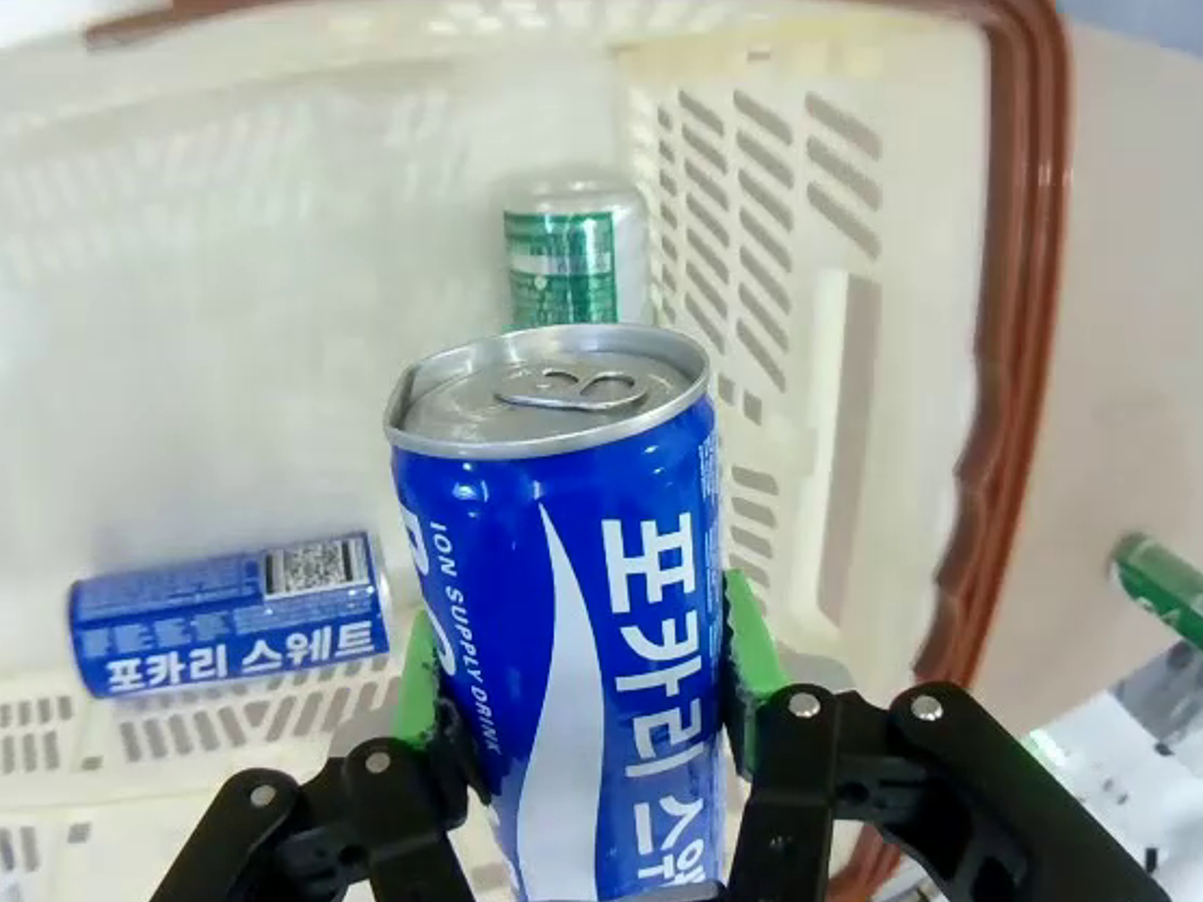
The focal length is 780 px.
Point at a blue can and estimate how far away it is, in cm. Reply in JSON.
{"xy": [570, 561], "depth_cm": 10.6}
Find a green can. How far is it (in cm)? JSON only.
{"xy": [578, 258], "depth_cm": 26.3}
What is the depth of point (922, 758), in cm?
9.4
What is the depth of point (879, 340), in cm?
16.9
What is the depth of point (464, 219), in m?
0.29
